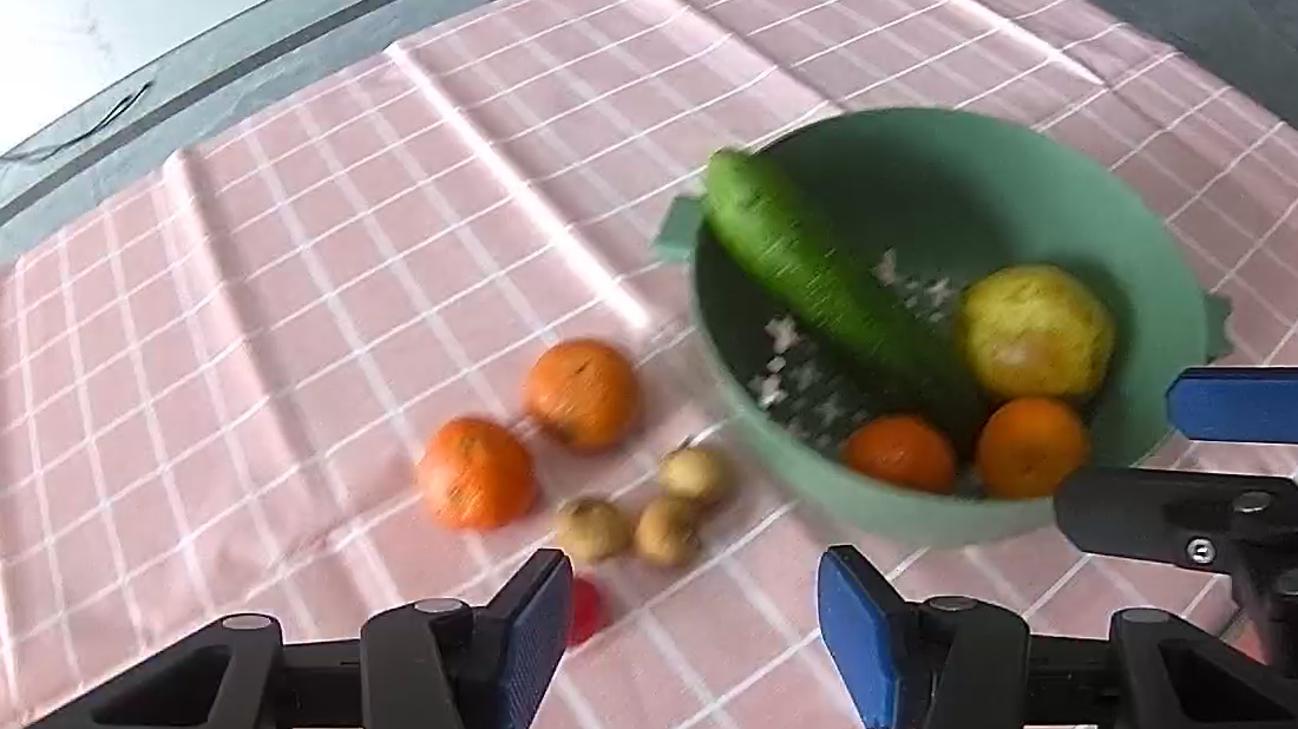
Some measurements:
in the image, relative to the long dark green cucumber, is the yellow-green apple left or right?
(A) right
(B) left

(A)

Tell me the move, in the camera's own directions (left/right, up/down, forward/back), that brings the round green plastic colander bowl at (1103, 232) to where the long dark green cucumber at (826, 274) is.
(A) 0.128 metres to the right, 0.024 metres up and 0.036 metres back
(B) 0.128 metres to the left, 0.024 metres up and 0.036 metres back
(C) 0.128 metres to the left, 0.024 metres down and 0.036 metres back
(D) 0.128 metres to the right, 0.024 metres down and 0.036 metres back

(C)

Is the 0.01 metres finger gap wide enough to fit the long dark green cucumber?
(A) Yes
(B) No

(B)

